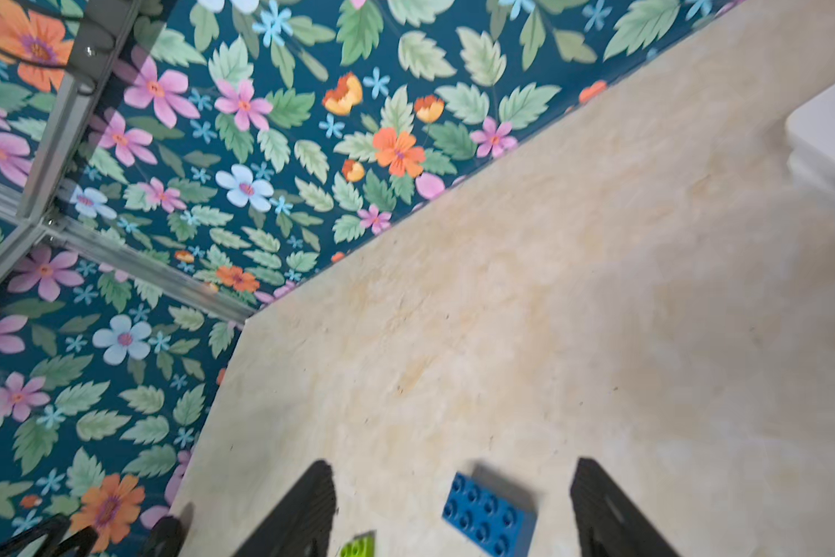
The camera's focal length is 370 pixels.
As a shutter curtain closes across the frame starting from the right, which is hidden last, the blue brick seen at [497, 526] or the lime-green brick seen at [356, 554]? Format: JSON
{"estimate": "the lime-green brick"}
Which way should the wrist shift in the image, right or left, to go from hovering above the blue brick seen at [497, 526] to hovering above the lime-green brick seen at [356, 554]? Format: JSON
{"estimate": "left"}
